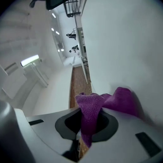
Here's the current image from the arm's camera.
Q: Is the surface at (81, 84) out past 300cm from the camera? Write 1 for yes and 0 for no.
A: 0
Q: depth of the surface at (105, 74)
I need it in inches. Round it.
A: 7in
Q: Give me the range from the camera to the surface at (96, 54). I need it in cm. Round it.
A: 20cm
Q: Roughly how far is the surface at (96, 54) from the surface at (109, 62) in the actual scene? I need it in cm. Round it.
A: 11cm
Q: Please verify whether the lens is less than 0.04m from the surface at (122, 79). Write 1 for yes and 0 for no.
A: 0
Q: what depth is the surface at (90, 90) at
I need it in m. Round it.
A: 1.59m
